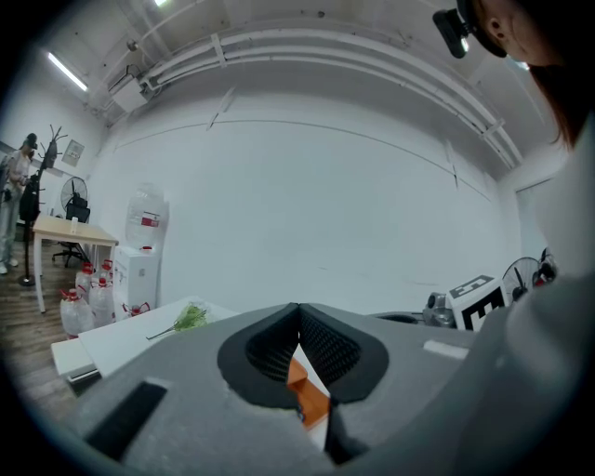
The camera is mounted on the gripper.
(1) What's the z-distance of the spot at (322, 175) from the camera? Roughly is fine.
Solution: 927 mm
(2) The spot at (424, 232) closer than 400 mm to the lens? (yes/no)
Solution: no
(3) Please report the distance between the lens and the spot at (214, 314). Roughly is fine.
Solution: 548 mm
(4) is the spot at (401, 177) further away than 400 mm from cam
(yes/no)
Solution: yes
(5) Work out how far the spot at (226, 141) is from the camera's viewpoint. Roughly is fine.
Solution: 989 mm
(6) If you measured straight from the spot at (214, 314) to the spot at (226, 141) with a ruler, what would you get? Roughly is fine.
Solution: 1276 mm
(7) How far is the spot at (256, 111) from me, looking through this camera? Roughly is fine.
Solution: 1023 mm
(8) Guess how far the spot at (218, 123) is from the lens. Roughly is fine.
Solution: 1024 mm
